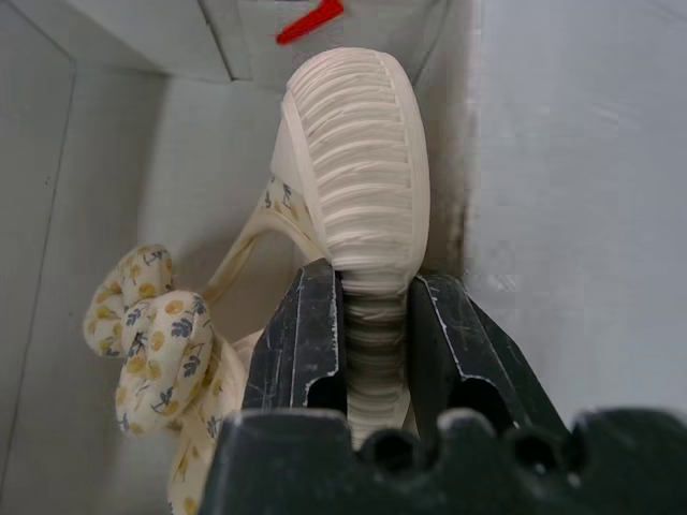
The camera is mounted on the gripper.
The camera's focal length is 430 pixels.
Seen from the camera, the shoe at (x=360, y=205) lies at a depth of 8.3 cm.
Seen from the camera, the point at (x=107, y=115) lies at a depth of 19.3 cm.
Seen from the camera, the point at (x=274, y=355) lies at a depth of 6.5 cm.
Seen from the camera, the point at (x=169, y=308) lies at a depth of 12.3 cm.
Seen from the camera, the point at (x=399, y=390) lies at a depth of 9.1 cm.
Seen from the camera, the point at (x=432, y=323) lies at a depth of 7.2 cm.
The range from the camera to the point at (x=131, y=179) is 19.4 cm.
